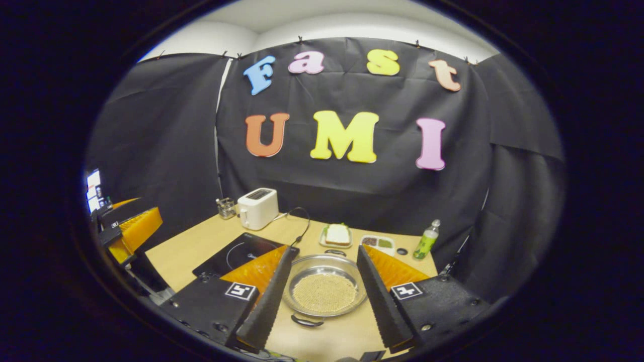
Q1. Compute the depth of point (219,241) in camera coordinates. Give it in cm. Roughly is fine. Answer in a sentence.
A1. The estimated depth of point (219,241) from the camera is 57 cm.

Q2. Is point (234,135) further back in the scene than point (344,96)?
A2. Yes.

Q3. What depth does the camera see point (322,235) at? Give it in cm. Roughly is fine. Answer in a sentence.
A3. Point (322,235) is at a depth of 73 cm.

